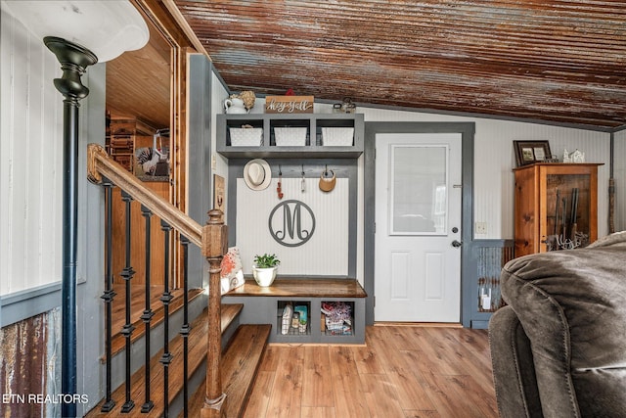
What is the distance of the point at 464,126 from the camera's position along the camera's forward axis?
321 cm

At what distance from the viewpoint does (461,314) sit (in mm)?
3201

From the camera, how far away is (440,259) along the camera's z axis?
3.22 metres

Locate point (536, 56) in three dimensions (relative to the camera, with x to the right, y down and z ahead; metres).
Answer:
(1.49, -1.02, 2.02)

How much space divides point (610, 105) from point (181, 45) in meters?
3.65

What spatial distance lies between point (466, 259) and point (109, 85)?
13.1 feet

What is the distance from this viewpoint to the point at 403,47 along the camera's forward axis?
2.05m

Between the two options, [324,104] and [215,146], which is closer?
[215,146]

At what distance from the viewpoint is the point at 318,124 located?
2959 millimetres

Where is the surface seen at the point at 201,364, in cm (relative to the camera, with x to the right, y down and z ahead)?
(-63, 87, 170)

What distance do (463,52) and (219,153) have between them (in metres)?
2.08

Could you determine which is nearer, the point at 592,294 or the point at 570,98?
the point at 592,294

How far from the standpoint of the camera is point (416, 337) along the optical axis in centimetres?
290

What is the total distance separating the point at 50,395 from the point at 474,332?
3286 mm

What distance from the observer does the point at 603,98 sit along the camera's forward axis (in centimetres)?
254

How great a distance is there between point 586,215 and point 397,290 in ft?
6.29

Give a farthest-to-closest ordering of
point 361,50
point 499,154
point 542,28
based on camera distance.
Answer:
1. point 499,154
2. point 361,50
3. point 542,28

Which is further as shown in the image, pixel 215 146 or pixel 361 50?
pixel 215 146

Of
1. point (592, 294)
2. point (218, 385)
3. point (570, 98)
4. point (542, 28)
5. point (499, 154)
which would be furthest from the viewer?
point (499, 154)

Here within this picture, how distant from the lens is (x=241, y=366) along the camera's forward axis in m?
2.00

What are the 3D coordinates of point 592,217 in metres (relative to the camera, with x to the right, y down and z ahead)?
(2.64, 0.08, 2.87)

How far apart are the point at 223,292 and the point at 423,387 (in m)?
1.71

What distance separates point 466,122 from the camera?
10.5 feet
